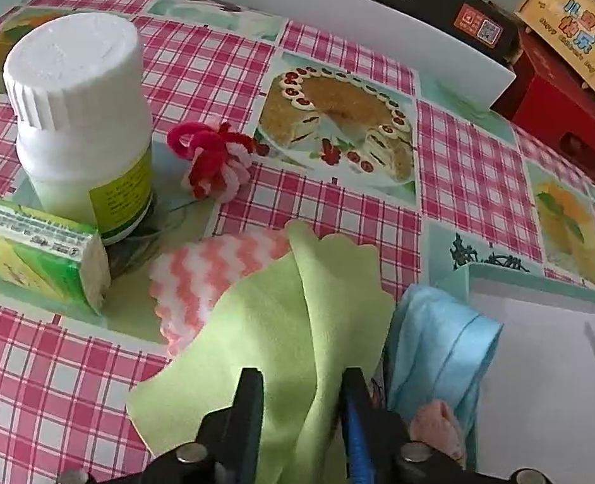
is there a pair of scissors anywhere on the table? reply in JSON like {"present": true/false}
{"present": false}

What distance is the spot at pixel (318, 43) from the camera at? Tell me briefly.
Estimated at 0.300 m.

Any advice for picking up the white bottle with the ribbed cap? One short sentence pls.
Grip it around the sides and keep it upright, in case the cap is loose.

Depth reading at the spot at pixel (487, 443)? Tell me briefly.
Estimated at 0.176 m.

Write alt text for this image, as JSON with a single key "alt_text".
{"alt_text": "Robot gripper over cloths on a table with a checked, food-print tablecloth, with a white bottle, a small box and an open tray nearby."}

